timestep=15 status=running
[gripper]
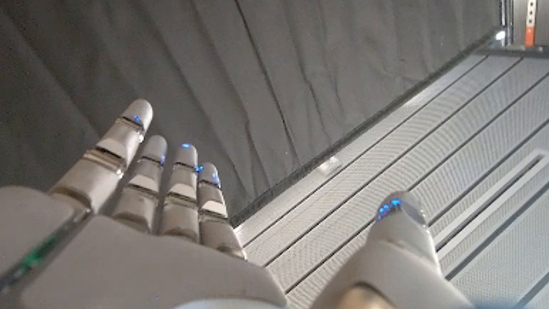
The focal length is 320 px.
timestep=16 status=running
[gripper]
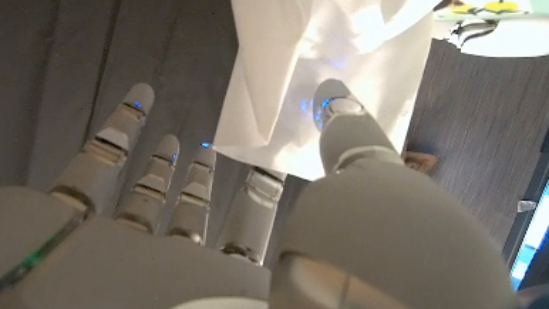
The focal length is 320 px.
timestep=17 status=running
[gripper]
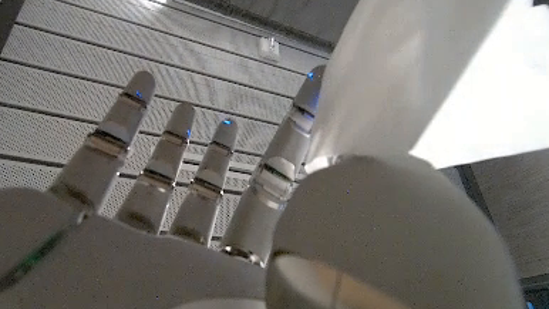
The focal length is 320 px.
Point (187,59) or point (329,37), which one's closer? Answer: Point (329,37)
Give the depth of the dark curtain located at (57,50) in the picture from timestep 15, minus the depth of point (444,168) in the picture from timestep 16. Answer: -142.2 cm
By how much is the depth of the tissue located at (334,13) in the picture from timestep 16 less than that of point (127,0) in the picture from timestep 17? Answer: 147.4 cm
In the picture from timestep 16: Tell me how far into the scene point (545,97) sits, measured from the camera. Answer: ~224.1 cm
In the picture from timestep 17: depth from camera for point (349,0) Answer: ~75.5 cm
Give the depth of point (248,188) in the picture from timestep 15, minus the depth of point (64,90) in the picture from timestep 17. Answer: -40.3 cm
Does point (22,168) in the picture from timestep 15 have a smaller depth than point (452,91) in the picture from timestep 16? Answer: Yep
